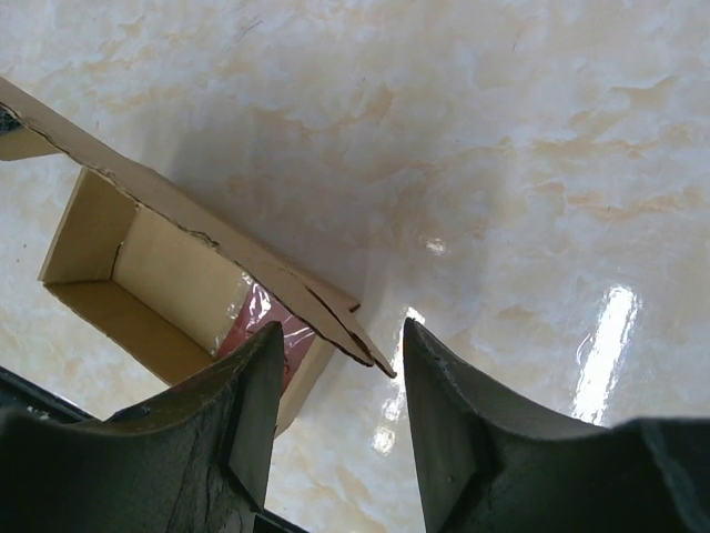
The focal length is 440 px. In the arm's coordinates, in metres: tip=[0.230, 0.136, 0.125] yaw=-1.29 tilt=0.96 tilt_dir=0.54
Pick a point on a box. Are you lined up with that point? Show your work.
Box: at (141, 261)
Going straight down, the gripper lands at: (414, 312)
Gap right in the picture ≈ -0.203 m
Gap up in the picture ≈ 0.033 m
Picture right, in the arm's axes = (cos(yaw), sin(yaw)) = (cos(-1.29), sin(-1.29)) = (0.277, -0.961)
Picture up, in the arm's axes = (-sin(yaw), cos(yaw)) = (0.961, 0.277)
Move = gap right · picture right + gap up · picture up = -0.203 · (0.277, -0.961) + 0.033 · (0.961, 0.277) = (-0.025, 0.204) m
Target = tip + move = (0.230, 0.136) + (-0.025, 0.204) = (0.205, 0.340) m
Distance to move = √((-0.025)² + 0.204²) = 0.206 m
Lined up (within 0.02 m)? 0.206 ≥ 0.02, so no
